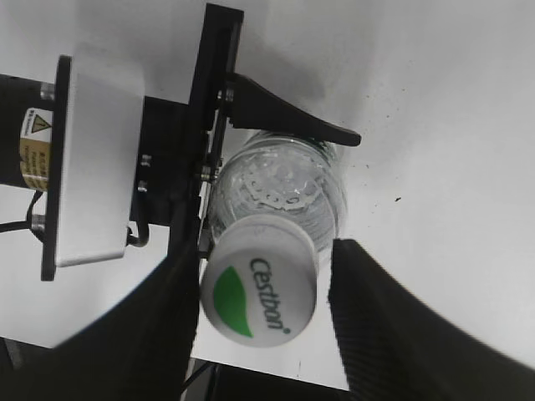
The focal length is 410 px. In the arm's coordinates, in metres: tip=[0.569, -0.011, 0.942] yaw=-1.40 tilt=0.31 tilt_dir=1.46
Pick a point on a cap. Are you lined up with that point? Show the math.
Cap: pixel (260, 288)
Spot straight below the gripper: (265, 271)
Gap right in the image ≈ 0.001 m
Gap up in the image ≈ 0.002 m
Image right, in the arm's axes = (cos(yaw), sin(yaw)) = (cos(-1.40), sin(-1.40)) = (0.170, -0.985)
Image up, in the arm's axes = (-sin(yaw), cos(yaw)) = (0.985, 0.170)
Move = gap right · image right + gap up · image up = 0.001 · (0.170, -0.985) + 0.002 · (0.985, 0.170) = (0.002, -0.001) m
Target = tip + move = (0.569, -0.011) + (0.002, -0.001) = (0.571, -0.012) m
Length of the move = √(0.002² + (-0.001)²) = 0.002 m
Lined up (within 0.02 m)? 0.002 < 0.02, so yes
